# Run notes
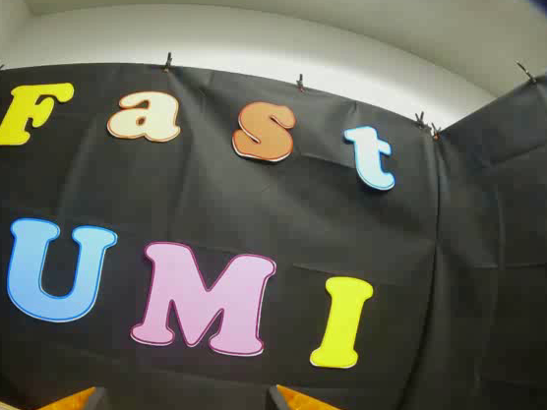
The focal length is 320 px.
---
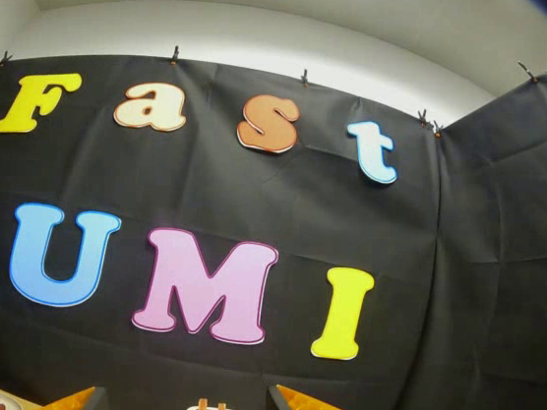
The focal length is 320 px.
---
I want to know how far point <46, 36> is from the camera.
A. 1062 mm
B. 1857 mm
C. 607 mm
A. 1062 mm
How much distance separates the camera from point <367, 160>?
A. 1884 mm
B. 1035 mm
B. 1035 mm
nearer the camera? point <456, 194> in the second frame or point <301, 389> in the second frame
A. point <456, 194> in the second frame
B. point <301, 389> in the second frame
B. point <301, 389> in the second frame
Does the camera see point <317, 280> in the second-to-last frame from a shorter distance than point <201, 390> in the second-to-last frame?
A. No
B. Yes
A. No
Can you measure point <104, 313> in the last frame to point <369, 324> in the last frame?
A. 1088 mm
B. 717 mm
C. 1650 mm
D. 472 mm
B. 717 mm
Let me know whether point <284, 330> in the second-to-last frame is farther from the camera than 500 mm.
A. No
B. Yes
B. Yes
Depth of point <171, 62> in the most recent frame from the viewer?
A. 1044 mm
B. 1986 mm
A. 1044 mm
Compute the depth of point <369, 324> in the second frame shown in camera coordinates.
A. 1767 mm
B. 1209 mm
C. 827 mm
C. 827 mm
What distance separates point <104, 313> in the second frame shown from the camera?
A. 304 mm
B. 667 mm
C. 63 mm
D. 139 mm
B. 667 mm
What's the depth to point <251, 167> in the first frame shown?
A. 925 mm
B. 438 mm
A. 925 mm
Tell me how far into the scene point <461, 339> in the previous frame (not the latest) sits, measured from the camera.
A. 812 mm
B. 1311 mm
A. 812 mm
